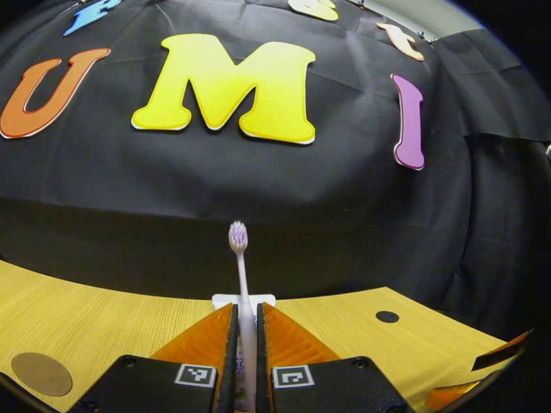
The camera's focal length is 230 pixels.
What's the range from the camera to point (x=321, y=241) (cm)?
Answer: It's about 44.3 cm away.
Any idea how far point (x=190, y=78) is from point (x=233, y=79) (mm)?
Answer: Around 86 mm.
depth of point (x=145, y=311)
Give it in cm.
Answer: It's roughly 30.5 cm from the lens.
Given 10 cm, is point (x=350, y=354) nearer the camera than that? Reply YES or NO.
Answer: NO
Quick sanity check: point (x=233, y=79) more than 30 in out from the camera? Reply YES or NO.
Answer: NO
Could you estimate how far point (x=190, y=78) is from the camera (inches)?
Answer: Estimated at 13.5 in.
